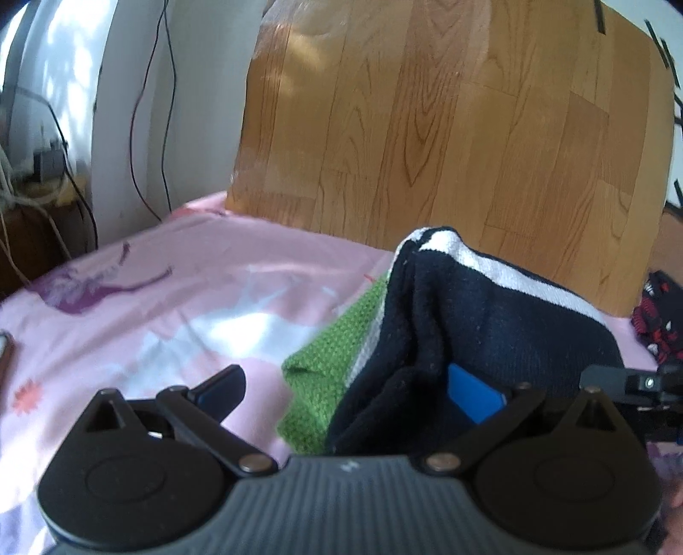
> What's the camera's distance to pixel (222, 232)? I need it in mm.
392
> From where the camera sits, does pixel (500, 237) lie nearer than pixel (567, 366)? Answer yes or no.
No
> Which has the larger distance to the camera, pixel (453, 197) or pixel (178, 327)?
pixel (453, 197)
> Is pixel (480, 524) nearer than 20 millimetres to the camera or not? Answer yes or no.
No
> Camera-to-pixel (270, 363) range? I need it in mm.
198
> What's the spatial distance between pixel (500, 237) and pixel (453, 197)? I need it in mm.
98
